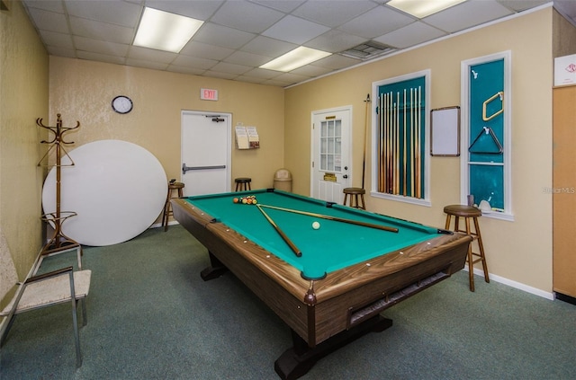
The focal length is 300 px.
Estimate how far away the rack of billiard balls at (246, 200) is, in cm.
327.7
